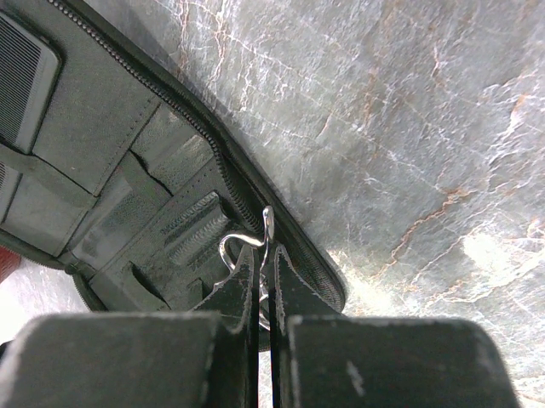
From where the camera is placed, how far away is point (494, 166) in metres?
0.100

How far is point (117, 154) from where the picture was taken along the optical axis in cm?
16.6

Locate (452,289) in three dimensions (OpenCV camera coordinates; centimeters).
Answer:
(6.8, 3.2, 12.3)

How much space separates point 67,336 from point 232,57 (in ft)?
0.391

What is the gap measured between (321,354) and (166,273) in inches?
7.06

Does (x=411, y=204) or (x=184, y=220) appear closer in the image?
(x=411, y=204)

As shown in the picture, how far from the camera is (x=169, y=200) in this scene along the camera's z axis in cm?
17.1

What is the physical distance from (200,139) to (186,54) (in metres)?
0.036

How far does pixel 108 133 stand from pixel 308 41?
0.103 metres

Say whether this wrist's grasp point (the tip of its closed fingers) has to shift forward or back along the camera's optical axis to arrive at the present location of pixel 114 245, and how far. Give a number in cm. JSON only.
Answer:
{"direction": "forward", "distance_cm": 6.5}

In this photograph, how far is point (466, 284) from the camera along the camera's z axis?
0.392 ft

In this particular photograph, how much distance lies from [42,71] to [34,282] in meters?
0.323

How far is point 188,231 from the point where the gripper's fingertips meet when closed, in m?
0.047

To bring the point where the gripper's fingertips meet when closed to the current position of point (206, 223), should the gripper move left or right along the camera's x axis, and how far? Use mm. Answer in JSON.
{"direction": "left", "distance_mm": 29}

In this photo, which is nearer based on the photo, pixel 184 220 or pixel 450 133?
pixel 450 133

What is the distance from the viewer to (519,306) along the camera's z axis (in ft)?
0.372

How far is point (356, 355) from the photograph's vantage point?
3.2 cm

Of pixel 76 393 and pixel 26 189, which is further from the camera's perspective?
pixel 26 189

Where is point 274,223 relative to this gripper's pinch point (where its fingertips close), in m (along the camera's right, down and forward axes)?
(0.004, -0.012, -0.003)

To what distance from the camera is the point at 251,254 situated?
0.128m

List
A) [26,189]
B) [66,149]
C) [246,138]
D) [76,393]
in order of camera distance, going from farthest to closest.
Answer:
[26,189], [66,149], [246,138], [76,393]

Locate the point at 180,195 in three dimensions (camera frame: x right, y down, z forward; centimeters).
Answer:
(-4.5, -0.4, 16.6)

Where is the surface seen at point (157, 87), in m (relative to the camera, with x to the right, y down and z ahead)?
(-0.046, -0.048, 0.135)

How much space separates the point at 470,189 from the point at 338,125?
0.158ft

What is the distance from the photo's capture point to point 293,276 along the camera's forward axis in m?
0.103

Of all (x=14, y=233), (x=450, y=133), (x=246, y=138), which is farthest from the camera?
(x=14, y=233)

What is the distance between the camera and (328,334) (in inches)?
1.38
